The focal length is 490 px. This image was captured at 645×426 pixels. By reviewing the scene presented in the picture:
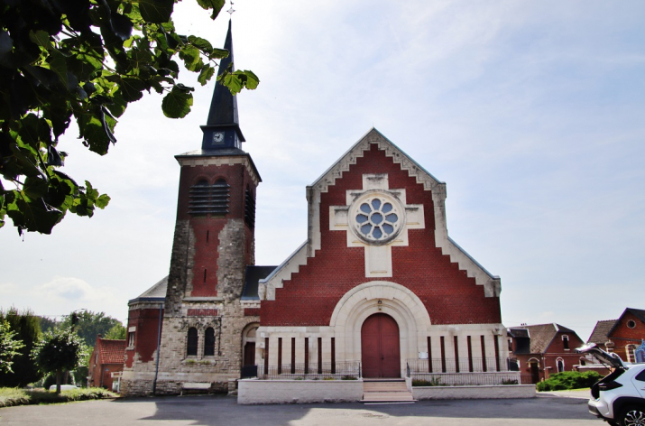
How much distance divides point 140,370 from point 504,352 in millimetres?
18881

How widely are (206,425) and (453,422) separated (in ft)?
20.3

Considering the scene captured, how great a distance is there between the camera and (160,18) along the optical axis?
2.85m

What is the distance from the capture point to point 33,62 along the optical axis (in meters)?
3.03

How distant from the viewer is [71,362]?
25.4m

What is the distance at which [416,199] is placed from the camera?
21794 mm

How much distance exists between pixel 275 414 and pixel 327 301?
6.62 m

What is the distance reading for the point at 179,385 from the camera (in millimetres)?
26180

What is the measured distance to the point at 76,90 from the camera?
2880mm

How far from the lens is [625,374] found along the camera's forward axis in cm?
965

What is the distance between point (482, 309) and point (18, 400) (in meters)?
19.5

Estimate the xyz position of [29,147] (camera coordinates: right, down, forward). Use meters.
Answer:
(-2.22, -0.49, 3.72)

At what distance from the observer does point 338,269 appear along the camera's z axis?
68.5 ft

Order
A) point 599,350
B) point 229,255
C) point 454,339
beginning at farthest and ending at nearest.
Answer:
point 229,255, point 454,339, point 599,350

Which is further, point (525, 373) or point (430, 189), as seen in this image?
point (525, 373)

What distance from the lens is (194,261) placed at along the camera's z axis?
93.0 ft

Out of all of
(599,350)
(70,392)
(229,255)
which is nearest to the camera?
(599,350)

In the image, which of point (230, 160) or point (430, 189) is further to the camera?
point (230, 160)

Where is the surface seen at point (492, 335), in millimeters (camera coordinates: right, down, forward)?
(6810, 4883, 19634)

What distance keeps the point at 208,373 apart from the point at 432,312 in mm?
13034

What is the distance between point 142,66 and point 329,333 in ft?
58.1

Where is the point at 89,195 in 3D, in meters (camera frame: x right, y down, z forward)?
(-1.82, -0.14, 3.84)

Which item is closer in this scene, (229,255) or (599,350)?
(599,350)
